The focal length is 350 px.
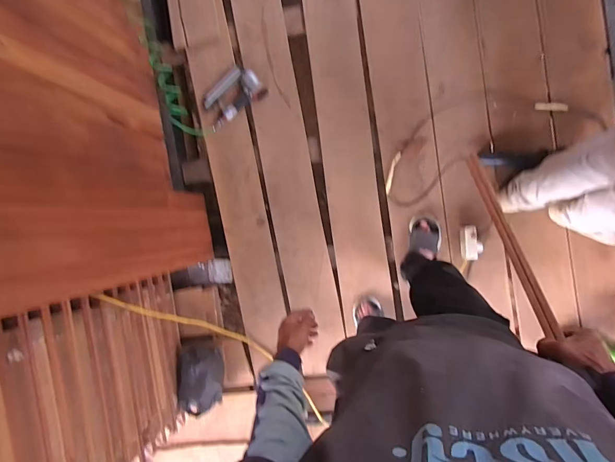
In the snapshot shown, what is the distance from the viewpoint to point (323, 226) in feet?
4.30

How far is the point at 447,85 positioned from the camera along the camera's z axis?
1.21 metres

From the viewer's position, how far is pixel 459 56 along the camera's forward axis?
1.19 m

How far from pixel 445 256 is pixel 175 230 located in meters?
0.92

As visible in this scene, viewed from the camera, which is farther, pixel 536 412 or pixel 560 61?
pixel 560 61

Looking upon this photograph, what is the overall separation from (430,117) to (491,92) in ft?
0.81

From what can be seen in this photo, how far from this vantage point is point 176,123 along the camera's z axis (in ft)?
4.65

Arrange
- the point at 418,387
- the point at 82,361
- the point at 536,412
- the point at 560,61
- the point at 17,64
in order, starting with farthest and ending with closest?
1. the point at 560,61
2. the point at 82,361
3. the point at 17,64
4. the point at 418,387
5. the point at 536,412

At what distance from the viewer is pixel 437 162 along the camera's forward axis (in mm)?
1231

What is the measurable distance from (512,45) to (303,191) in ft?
2.88

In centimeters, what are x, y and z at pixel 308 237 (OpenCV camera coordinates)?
(0.3, 2.5, 132.2)

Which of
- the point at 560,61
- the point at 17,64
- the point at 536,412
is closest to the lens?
the point at 536,412

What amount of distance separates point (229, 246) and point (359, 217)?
509mm

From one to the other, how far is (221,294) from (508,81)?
1.77 m

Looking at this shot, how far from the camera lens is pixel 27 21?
2.749 ft

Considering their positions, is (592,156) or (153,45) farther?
(153,45)

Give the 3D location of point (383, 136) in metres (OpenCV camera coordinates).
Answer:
(0.274, -0.340, 1.248)

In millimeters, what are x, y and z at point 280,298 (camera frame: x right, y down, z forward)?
(-104, 260, 1349)

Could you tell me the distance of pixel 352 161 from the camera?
1268 millimetres

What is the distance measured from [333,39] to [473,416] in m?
1.31

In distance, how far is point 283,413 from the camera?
471mm

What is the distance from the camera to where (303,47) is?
50.88 inches
